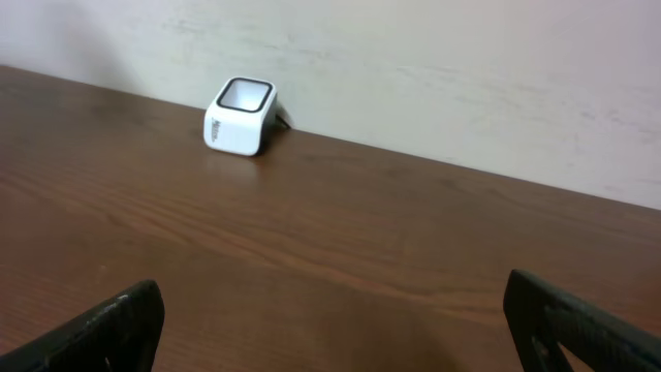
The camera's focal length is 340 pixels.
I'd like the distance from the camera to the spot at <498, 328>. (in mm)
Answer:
roughly 308 millimetres
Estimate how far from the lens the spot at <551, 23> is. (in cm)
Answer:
roughly 47.9 centimetres
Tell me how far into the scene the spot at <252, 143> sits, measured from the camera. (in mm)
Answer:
roughly 505 millimetres
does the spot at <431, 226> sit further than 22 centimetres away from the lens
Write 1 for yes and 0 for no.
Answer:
1
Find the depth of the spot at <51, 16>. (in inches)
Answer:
roughly 25.1 inches
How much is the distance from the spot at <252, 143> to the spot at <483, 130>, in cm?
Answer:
roughly 38.5 centimetres
